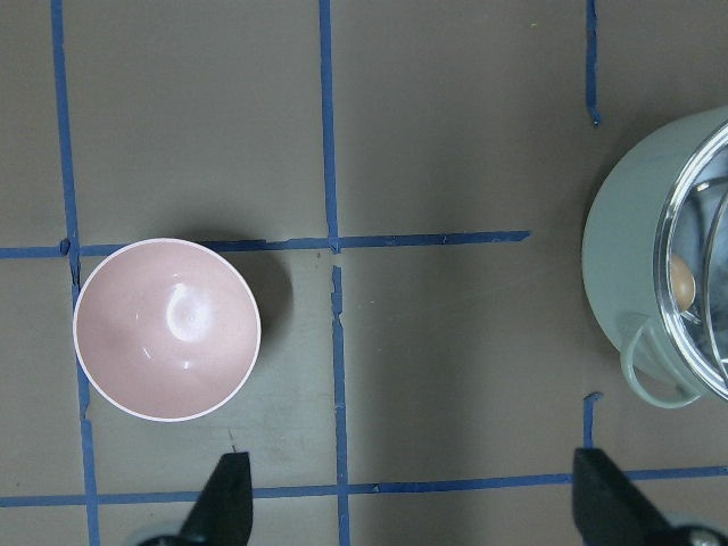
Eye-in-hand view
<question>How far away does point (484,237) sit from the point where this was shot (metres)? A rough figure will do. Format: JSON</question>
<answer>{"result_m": 0.49}</answer>
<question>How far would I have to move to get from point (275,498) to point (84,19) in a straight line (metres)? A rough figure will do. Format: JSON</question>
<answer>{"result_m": 0.47}</answer>
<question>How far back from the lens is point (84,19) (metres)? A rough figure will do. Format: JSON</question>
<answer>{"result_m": 0.46}</answer>
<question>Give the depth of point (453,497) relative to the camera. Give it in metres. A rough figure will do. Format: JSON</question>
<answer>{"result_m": 0.51}</answer>
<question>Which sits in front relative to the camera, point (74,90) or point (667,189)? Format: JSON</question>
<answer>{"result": "point (667,189)"}</answer>
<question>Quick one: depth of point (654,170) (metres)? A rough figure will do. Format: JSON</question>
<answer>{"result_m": 0.39}</answer>
